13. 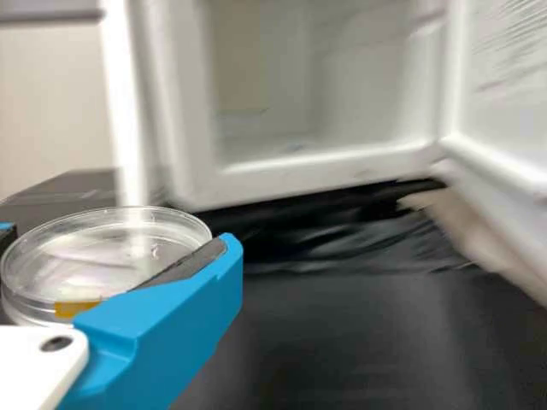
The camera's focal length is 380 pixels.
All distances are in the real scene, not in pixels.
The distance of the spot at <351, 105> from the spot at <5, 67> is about 38 in.
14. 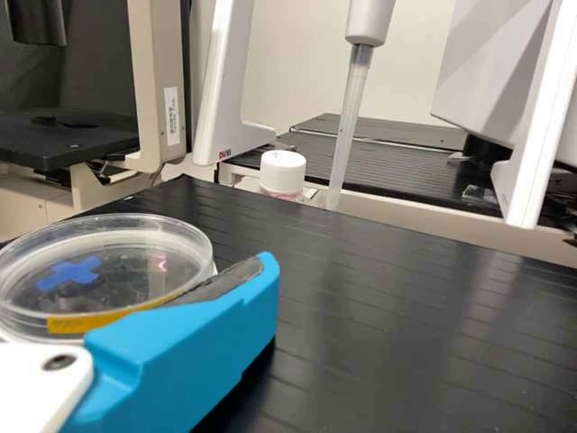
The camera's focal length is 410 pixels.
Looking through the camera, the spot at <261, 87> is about 47 in away.
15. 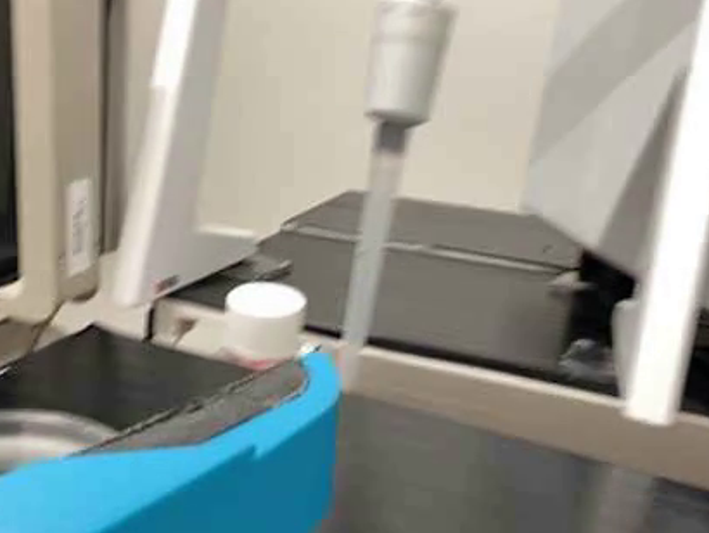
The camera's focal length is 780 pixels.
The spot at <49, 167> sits 15 in from the camera.
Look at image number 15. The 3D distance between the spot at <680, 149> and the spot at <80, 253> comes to 12 in.
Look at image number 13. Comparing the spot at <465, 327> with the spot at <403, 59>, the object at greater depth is the spot at <403, 59>.
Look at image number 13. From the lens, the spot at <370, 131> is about 21 in away.
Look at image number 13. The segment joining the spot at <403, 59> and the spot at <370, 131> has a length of 4 in.
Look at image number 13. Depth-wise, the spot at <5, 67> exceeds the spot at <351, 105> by 18 in.
